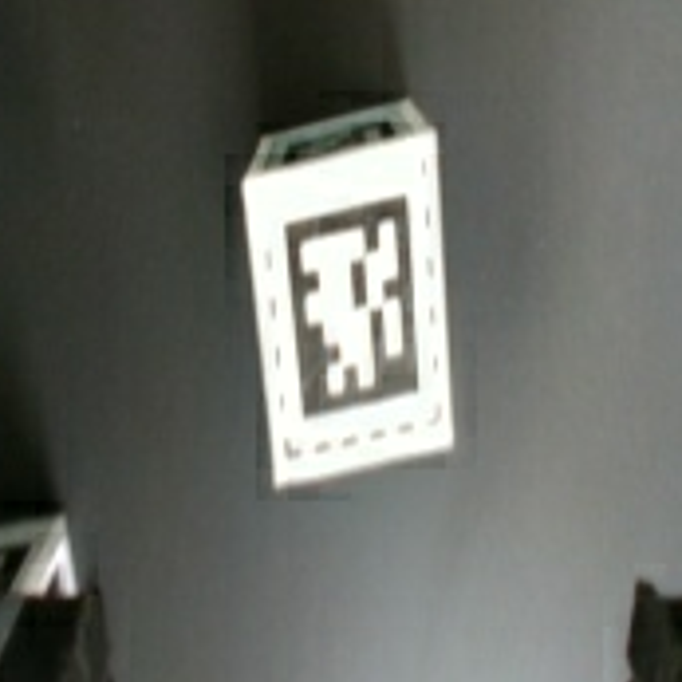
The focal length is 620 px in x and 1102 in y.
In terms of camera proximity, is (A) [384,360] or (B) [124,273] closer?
(A) [384,360]

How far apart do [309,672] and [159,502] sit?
0.136 ft

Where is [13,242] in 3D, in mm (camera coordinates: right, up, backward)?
(-67, 11, -127)

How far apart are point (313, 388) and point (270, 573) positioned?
48 millimetres

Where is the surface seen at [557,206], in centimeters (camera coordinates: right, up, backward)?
(4.5, 1.6, -12.9)

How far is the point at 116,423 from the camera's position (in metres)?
0.135

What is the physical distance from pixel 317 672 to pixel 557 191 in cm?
8.1

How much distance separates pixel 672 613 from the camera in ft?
0.258

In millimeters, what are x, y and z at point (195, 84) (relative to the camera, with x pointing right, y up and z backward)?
(-29, 29, -122)

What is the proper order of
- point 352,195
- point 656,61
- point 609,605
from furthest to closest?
1. point 609,605
2. point 656,61
3. point 352,195

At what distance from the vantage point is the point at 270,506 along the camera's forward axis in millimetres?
140

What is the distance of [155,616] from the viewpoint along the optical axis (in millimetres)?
144

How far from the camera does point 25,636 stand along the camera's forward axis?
73mm

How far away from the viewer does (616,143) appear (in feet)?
0.418

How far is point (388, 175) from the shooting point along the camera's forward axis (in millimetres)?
97

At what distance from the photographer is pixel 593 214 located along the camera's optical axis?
0.130 metres

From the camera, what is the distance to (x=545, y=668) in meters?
0.149

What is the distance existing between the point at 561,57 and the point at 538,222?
0.062 feet

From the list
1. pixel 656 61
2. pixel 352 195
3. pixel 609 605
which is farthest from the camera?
pixel 609 605

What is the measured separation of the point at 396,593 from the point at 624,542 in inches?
2.04

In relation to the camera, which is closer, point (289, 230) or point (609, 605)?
point (289, 230)

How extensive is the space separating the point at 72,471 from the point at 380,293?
7.7 centimetres

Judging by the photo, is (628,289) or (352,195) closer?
(352,195)
